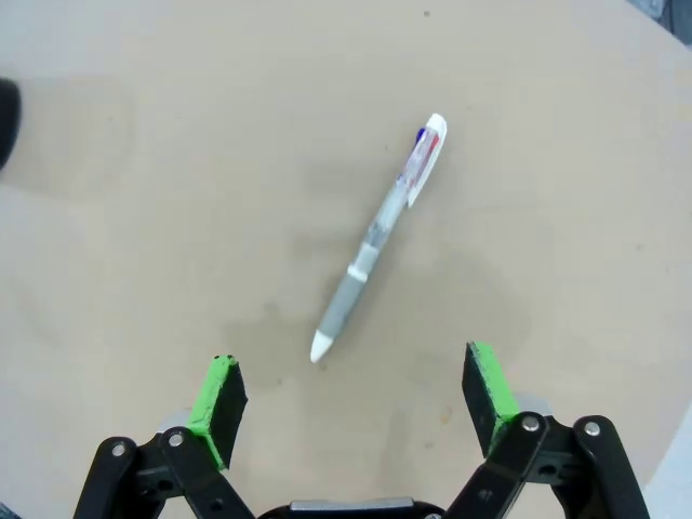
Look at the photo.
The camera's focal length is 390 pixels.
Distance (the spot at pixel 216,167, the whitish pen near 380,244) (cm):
10
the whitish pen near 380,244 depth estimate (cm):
20
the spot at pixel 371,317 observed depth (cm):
21
